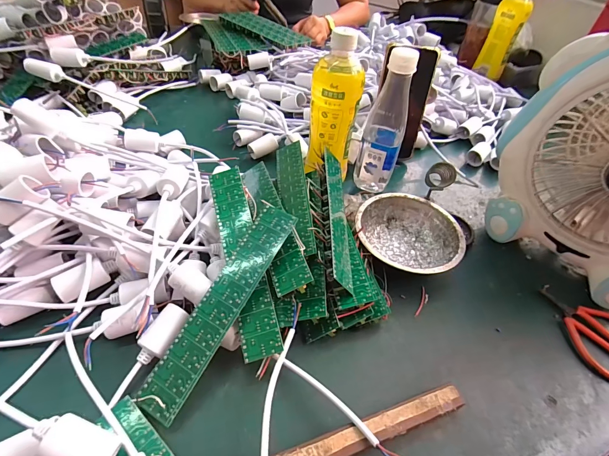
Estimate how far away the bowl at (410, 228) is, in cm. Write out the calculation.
Endpoints: (356, 212), (465, 253)
Physical size ≈ 14.5 cm
Size in pixels = √((465 − 356)² + (253 − 212)²) = 116 px
Focal length ≈ 330 px
Distance = focal length × physical size / size in pixels = 330 × 14.5 / 116 = 41.2 cm
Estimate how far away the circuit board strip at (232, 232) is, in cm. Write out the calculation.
Endpoints: (228, 169), (265, 357)
Physical size ≈ 19.3 cm
Size in pixels = √((265 − 228)² + (357 − 169)²) = 192 px
Distance = focal length × physical size / size in pixels = 330 × 19.3 / 192 = 33.2 cm
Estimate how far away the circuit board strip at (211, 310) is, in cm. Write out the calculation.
Endpoints: (281, 210), (150, 415)
Physical size ≈ 22.1 cm
Size in pixels = √((281 − 150)² + (415 − 210)²) = 243 px
Distance = focal length × physical size / size in pixels = 330 × 22.1 / 243 = 30.0 cm
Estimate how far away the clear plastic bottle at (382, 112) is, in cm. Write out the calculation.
Endpoints: (405, 46), (368, 193)
Physical size ≈ 20.7 cm
Size in pixels = √((405 − 368)² + (193 − 46)²) = 152 px
Distance = focal length × physical size / size in pixels = 330 × 20.7 / 152 = 44.9 cm
